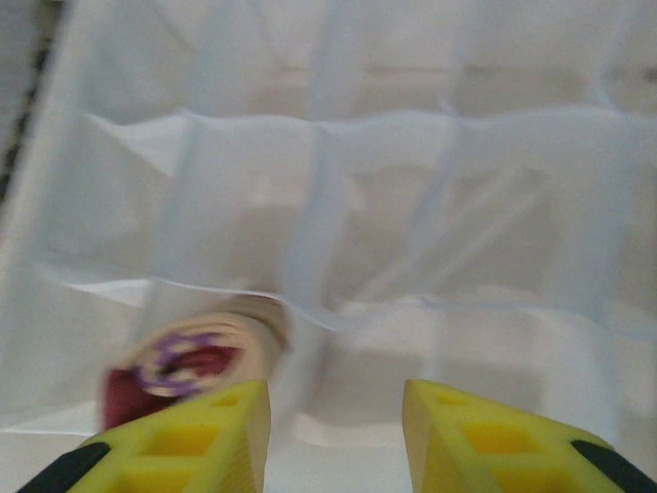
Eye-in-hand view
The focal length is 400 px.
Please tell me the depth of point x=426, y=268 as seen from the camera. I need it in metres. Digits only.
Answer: 0.244
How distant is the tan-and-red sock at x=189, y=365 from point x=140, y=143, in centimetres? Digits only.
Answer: 12.1
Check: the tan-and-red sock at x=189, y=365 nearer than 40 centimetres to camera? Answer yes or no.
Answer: yes
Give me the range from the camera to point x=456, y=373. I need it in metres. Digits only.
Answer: 0.230
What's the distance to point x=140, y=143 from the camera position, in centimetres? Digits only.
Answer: 21.2
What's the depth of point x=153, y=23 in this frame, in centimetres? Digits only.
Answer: 23.9
